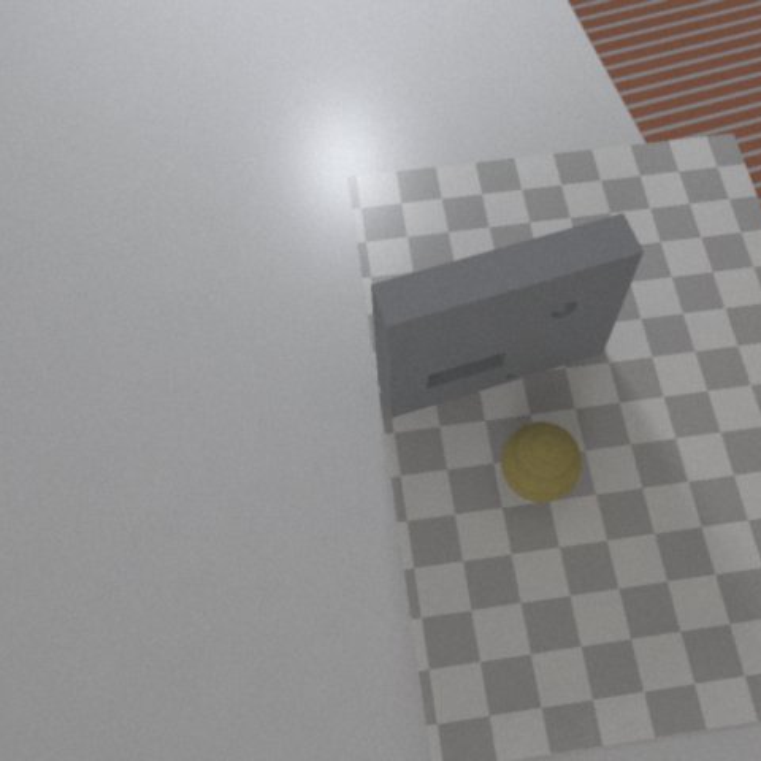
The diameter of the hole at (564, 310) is 18mm.
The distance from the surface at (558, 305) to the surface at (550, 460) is 101mm.
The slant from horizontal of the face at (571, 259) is 0°.
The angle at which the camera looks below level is 64°.
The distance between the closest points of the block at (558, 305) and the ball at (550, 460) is 47mm.
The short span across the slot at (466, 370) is 21mm.
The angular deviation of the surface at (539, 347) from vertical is 0°.
